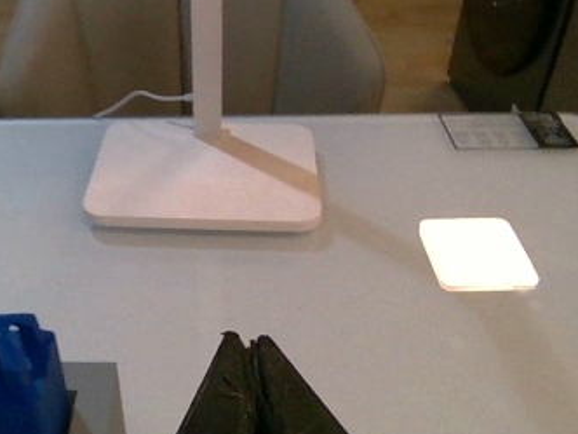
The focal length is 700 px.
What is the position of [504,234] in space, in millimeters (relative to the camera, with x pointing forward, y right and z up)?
(646, 188, -15)

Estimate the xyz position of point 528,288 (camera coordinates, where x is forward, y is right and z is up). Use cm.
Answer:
(59.4, 19.2, -5.8)

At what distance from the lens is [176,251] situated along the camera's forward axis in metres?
0.61

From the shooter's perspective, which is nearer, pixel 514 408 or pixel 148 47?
pixel 514 408

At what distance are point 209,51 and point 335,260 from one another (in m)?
0.22

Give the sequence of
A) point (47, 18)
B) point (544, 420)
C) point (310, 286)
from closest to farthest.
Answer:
point (544, 420) < point (310, 286) < point (47, 18)

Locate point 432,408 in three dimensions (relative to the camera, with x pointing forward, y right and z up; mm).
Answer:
(490, 96, -130)

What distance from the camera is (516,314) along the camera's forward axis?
0.57 metres

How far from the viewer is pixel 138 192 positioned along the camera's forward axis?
619 millimetres

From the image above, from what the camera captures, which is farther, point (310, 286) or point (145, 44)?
point (145, 44)

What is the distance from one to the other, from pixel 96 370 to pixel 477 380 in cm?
27.5

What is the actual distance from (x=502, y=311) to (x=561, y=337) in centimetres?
4.5

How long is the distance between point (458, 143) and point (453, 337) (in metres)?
0.28

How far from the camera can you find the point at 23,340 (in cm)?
30.6

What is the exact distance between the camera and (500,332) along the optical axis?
55.2 centimetres

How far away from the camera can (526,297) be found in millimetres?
587

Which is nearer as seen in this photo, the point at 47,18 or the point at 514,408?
the point at 514,408

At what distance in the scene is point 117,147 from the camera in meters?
0.67

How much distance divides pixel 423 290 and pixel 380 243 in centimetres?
6.6

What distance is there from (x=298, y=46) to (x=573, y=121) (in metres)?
0.33

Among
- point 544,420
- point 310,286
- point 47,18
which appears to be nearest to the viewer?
point 544,420

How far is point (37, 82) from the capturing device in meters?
0.79

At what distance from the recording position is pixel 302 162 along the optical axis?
669mm
